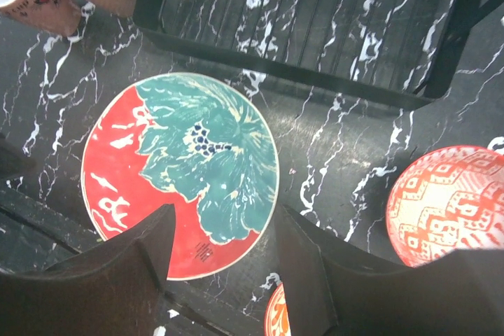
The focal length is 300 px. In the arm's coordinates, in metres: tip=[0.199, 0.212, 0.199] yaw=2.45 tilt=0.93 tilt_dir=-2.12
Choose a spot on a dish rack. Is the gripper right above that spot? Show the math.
Dish rack: pixel (371, 49)
Spot straight below the gripper: (251, 195)
Error right in the image ≈ 0.125 m
Error up in the image ≈ 0.148 m
Image right, in the arm's axes = (cos(yaw), sin(yaw)) = (cos(2.45), sin(2.45)) = (-0.770, 0.638)
Image up, in the arm's axes = (-sin(yaw), cos(yaw)) = (-0.638, -0.770)
Move = error right × image right + error up × image up = 0.125 × (-0.770, 0.638) + 0.148 × (-0.638, -0.770) = (-0.191, -0.034) m
Goal = tip + move = (0.199, 0.212) + (-0.191, -0.034) = (0.008, 0.178) m
Distance to move = √((-0.191)² + (-0.034)²) = 0.194 m
Lined up (within 0.02 m)? 0.194 ≥ 0.02, so no
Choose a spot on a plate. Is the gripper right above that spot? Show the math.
Plate: pixel (179, 150)
Spot straight below the gripper: (251, 195)
Error right in the image ≈ -0.078 m
Error up in the image ≈ 0.049 m
Image right, in the arm's axes = (cos(yaw), sin(yaw)) = (cos(2.45), sin(2.45)) = (-0.770, 0.638)
Image up, in the arm's axes = (-sin(yaw), cos(yaw)) = (-0.638, -0.770)
Move = error right × image right + error up × image up = -0.078 × (-0.770, 0.638) + 0.049 × (-0.638, -0.770) = (0.029, -0.087) m
Goal = tip + move = (0.199, 0.212) + (0.029, -0.087) = (0.228, 0.125) m
Distance to move = √(0.029² + (-0.087)²) = 0.092 m
Lined up (within 0.02 m)? 0.092 ≥ 0.02, so no
